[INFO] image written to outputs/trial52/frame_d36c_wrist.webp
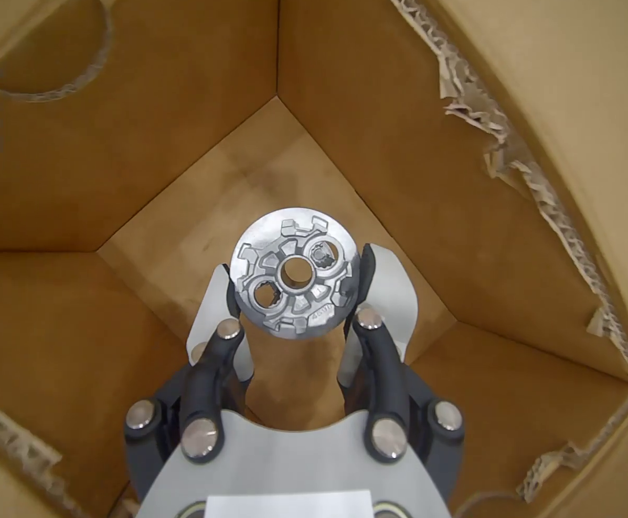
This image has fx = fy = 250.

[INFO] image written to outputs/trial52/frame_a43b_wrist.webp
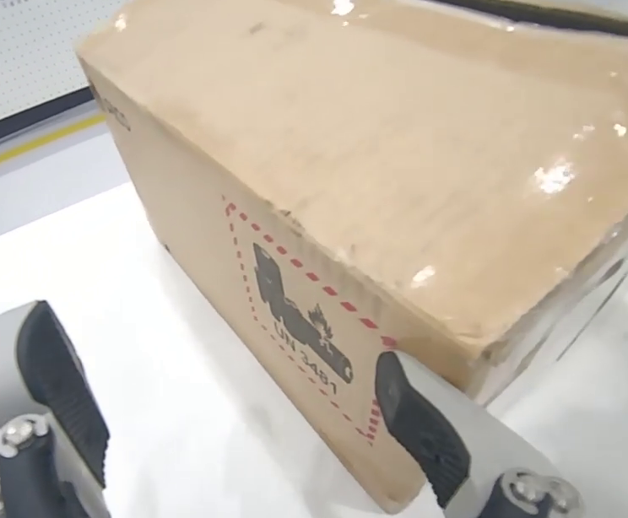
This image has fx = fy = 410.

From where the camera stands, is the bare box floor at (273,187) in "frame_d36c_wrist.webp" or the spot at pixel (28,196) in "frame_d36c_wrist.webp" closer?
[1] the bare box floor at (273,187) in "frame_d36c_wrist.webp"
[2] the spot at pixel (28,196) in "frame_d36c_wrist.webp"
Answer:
[2]
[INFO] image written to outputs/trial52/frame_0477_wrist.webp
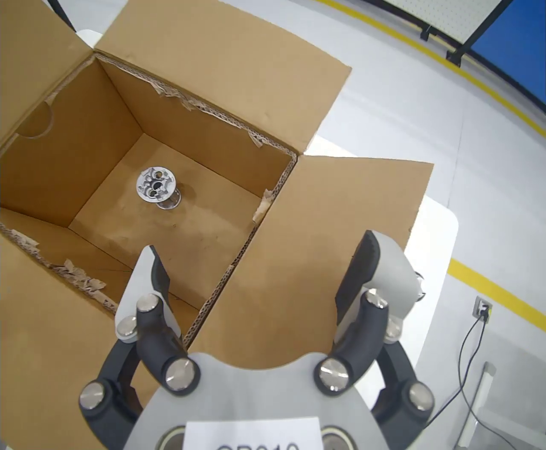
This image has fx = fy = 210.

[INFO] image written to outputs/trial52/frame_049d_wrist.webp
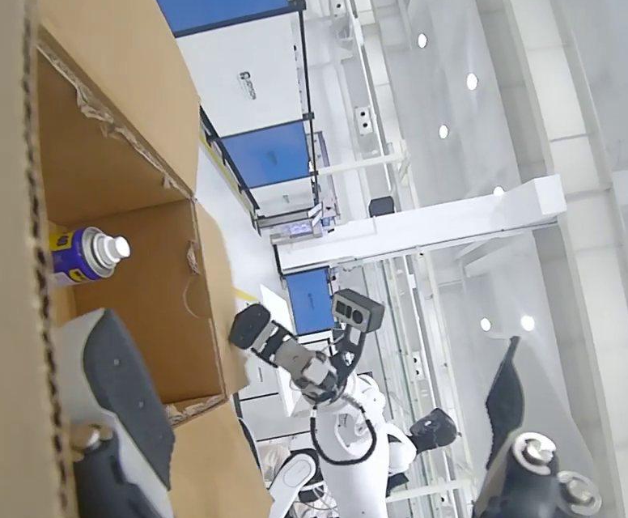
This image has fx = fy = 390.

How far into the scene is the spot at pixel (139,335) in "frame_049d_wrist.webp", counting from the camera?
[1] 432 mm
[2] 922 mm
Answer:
[1]
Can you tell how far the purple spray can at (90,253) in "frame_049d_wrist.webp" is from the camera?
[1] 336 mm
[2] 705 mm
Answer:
[1]
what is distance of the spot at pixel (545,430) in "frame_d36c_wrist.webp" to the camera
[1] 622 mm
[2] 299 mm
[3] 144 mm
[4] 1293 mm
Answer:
[3]
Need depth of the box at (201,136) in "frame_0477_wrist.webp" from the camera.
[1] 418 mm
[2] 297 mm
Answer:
[2]
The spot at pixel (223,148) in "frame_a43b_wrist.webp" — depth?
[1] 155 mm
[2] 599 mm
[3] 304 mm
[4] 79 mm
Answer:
[1]
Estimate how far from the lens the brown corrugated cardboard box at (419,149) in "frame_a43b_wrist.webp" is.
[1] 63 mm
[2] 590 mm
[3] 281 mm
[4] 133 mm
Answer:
[4]
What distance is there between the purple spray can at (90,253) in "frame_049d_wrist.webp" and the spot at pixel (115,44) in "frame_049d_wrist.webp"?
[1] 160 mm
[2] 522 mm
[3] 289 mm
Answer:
[1]
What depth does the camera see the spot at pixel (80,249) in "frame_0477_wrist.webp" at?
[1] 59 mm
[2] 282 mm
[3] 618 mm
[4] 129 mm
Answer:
[2]
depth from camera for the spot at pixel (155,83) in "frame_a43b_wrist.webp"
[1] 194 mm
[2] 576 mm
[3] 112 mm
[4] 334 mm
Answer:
[1]
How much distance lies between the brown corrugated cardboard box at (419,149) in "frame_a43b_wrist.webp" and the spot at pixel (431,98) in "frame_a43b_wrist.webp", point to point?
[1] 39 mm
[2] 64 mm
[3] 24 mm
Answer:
[3]
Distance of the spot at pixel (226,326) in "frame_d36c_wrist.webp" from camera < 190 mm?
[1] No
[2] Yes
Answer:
[2]
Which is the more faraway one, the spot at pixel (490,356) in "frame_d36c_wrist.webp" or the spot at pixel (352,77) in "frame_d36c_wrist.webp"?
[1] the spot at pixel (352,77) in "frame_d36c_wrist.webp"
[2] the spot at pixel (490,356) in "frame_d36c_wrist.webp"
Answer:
[2]
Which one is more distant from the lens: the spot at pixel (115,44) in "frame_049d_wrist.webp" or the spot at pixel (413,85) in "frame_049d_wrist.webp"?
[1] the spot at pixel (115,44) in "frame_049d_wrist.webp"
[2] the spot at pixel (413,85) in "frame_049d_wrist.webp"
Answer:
[2]
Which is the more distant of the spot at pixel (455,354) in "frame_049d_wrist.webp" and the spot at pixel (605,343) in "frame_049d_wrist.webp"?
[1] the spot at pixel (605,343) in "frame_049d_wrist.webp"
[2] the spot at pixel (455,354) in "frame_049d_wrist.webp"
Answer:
[2]
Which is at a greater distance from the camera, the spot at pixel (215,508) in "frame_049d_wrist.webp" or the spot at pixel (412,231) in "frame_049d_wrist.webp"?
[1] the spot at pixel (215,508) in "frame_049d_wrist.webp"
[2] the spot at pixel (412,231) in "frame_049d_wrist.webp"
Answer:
[2]
